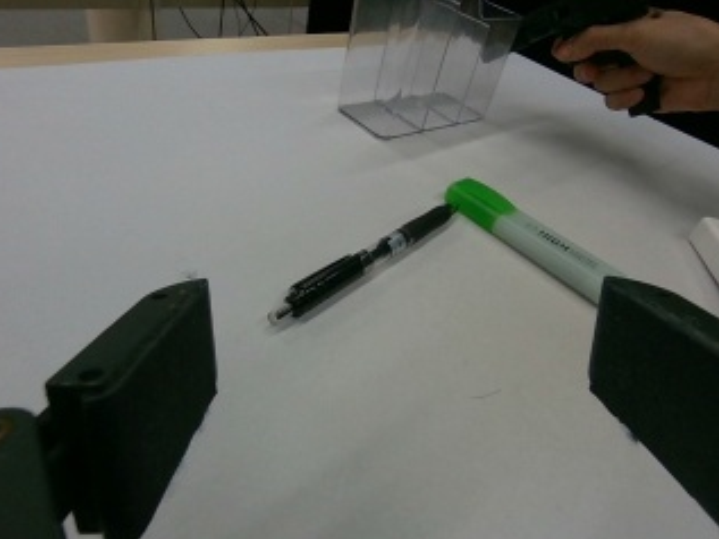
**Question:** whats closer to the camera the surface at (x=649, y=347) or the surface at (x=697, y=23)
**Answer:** the surface at (x=649, y=347)

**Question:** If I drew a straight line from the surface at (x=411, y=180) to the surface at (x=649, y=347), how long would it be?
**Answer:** 26.2 centimeters

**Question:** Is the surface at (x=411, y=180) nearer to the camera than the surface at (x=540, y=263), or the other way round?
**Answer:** the surface at (x=540, y=263)

